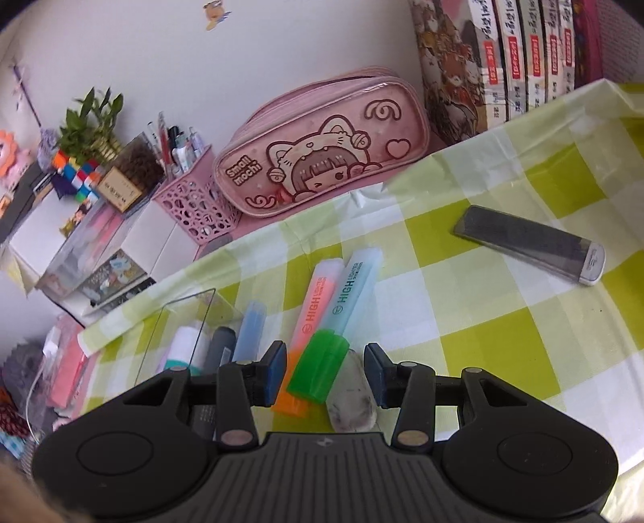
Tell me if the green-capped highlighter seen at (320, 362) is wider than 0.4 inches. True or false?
True.

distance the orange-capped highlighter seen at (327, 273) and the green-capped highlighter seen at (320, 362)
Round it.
3 inches.

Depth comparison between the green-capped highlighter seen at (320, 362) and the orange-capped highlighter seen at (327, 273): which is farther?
The orange-capped highlighter.

